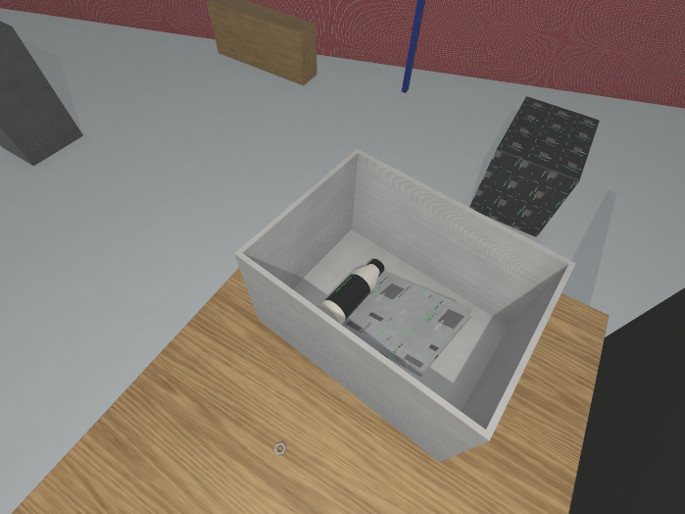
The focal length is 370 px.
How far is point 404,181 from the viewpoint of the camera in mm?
639

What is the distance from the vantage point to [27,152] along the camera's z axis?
6.217 feet

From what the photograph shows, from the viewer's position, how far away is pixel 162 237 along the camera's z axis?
1708mm

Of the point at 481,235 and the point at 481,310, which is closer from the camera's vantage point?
the point at 481,235

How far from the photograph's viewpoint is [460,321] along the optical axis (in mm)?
559

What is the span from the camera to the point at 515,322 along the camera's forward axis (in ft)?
2.156

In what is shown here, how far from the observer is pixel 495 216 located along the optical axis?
1.818m

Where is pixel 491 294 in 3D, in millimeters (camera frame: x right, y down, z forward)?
(281, 72, 688)

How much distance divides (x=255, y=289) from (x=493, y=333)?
457mm

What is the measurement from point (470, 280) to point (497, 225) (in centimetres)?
15.4

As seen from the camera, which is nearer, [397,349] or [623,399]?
[397,349]

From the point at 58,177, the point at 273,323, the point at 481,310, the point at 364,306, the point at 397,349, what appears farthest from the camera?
the point at 58,177

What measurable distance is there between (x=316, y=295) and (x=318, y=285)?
0.023 metres

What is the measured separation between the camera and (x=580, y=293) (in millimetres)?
1608

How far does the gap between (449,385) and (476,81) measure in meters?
2.509

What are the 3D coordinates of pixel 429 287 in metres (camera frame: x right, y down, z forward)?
(0.182, 0.065, 0.759)

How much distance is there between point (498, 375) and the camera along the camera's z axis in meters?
0.520
